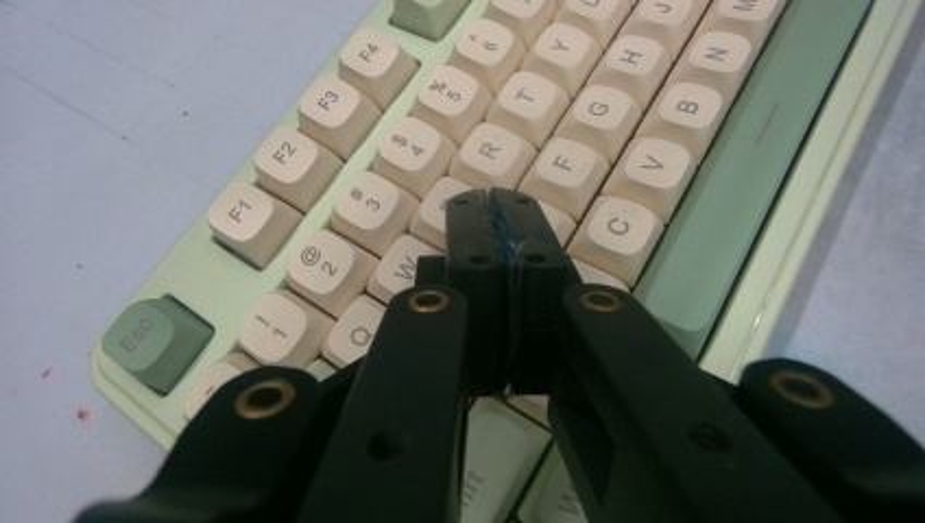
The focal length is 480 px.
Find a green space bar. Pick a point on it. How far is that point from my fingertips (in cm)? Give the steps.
Where the fingertips would meet: pixel (483, 241), depth ≈ 10.8 cm
Green space bar: pixel (714, 229), depth ≈ 10.7 cm
Forward = object depth - fingertip depth = 10.7 - 10.8 = -0.1 cm
Right of the fingertips ≈ 5.2 cm
Down from the fingertips ≈ -0.3 cm
Straight-line distance = √(forward² + right² + down²) = √((-0.1)² + 5.2² + (-0.3)²) = 5.2 cm
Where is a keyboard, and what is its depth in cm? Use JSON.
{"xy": [666, 114], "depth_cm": 11.8}
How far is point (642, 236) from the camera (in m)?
0.11
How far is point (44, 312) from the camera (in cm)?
16.9
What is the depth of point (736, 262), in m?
0.10
